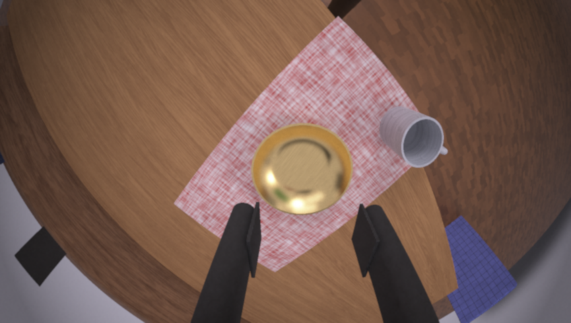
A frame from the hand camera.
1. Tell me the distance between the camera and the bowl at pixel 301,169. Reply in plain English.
That's 13.5 inches.
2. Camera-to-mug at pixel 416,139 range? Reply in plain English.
Roughly 12.0 inches.
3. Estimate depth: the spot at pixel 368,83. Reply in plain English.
Looks like 11.4 inches.
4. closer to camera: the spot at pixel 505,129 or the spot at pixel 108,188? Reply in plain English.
It's the spot at pixel 108,188.
